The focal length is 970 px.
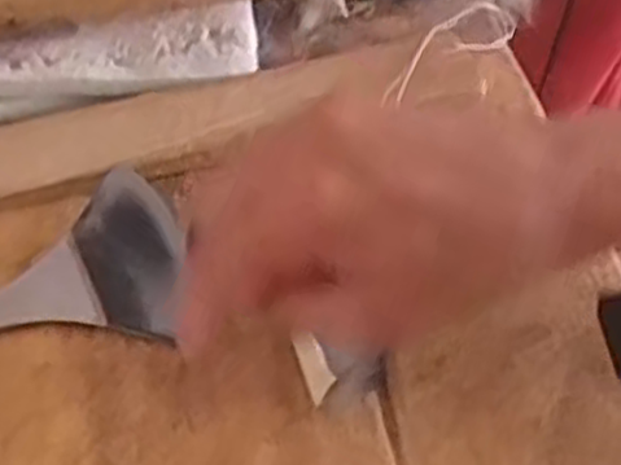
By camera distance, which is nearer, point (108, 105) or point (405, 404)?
point (405, 404)

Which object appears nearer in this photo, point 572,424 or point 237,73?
point 572,424

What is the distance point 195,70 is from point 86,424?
7.32 inches

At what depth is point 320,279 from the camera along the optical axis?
0.26m

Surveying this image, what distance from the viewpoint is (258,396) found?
0.37 metres

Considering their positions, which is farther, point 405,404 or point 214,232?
point 405,404

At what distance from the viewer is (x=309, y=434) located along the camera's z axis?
1.192 feet

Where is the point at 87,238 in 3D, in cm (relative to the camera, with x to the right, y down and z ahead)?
(-9.6, 0.3, 41.5)

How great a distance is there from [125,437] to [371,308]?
0.15 m

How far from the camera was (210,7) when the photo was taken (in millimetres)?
498

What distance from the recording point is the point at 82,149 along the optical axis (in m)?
0.45

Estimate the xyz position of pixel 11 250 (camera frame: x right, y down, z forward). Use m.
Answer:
(-0.132, 0.008, 0.426)

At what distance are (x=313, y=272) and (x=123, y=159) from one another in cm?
20.9

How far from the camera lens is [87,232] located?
16.39 inches

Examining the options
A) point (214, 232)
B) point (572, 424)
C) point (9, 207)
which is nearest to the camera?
point (214, 232)

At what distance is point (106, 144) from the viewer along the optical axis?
0.45 meters

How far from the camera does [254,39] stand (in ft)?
1.61

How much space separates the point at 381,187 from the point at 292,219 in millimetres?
26

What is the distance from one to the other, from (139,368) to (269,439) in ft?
0.20

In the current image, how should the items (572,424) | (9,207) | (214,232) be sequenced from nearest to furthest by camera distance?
(214,232)
(572,424)
(9,207)

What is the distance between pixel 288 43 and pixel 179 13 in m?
0.06

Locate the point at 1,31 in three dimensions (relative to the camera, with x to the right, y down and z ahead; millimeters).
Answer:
(-153, -100, 483)

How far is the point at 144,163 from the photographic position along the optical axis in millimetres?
446
